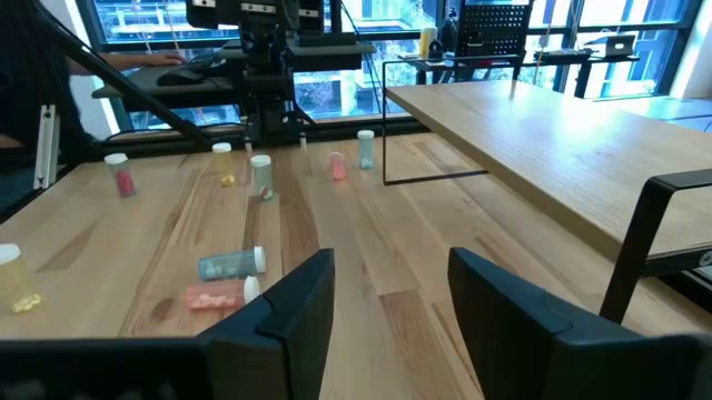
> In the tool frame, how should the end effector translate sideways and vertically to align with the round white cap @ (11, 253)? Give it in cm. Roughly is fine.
Shift 33 centimeters left and 10 centimeters down.
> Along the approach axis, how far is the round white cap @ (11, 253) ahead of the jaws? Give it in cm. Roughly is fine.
Around 18 centimeters to go.
